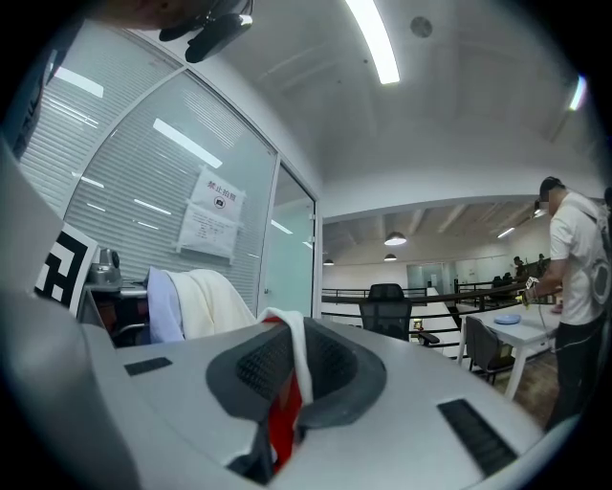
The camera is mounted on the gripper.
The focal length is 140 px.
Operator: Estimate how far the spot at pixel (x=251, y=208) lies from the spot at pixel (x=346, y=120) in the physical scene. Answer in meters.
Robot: about 1.96m
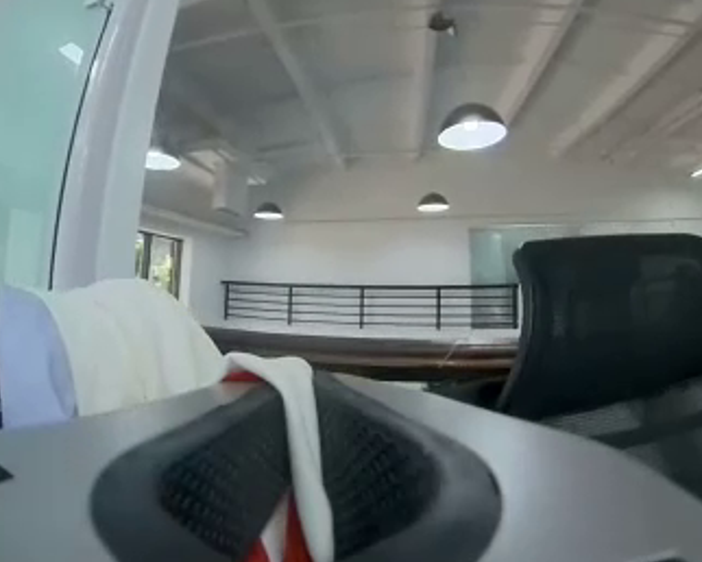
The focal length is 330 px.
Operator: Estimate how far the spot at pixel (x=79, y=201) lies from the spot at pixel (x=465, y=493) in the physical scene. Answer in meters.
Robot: about 0.72m
